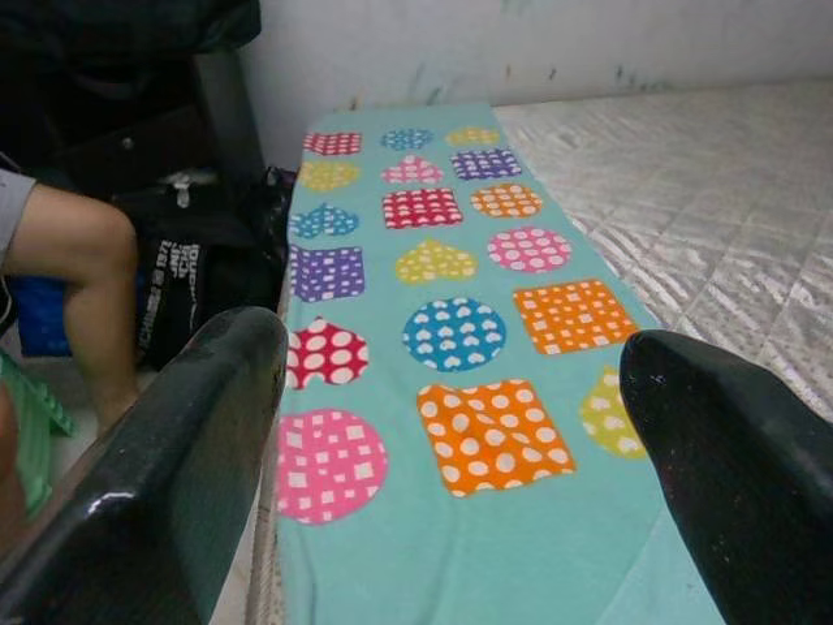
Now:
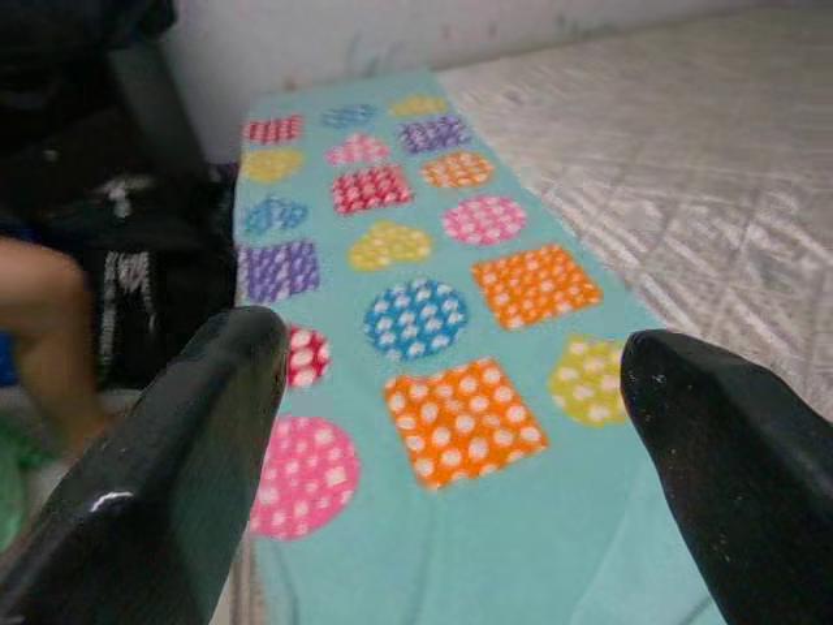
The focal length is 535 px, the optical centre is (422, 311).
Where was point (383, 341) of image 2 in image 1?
[420, 351]
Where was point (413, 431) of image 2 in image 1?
[442, 438]
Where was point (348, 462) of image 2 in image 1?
[376, 459]
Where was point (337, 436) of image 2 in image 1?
[368, 434]
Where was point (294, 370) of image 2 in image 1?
[332, 368]
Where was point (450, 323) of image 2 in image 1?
[488, 342]
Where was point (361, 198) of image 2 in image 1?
[411, 216]
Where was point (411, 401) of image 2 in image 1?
[444, 410]
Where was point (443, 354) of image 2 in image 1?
[478, 370]
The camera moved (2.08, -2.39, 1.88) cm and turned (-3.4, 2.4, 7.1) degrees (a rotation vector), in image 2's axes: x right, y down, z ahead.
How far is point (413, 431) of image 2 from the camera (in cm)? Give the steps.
Match in image 1: (442, 438)
Lens distortion: small
Corrected for the turn = (442, 438) rotated by (3.4, -2.4, -7.1) degrees = (433, 403)
Shift in y = 403 - 431 = -28 px
Pixels from centre = 403 - 311 = 92 px
Depth = (focal length * move down - pixels from centre * move ahead) / shift = (535 * (-2.39) - 92 * 1.88) / (-28) = (-1278.65 - 172.96) / (-28) = -1451.61 / (-28) = 51.8 cm
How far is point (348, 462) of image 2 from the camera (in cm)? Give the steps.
Match in image 1: (376, 459)
Lens distortion: small
Corrected for the turn = (376, 459) rotated by (3.4, -2.4, -7.1) degrees = (371, 432)
Shift in y = 432 - 462 = -30 px
Pixels from centre = 432 - 311 = 121 px
Depth = (focal length * move down - pixels from centre * move ahead) / shift = (535 * (-2.39) - 121 * 1.88) / (-30) = (-1278.65 - 227.48) / (-30) = -1506.13 / (-30) = 50.2 cm
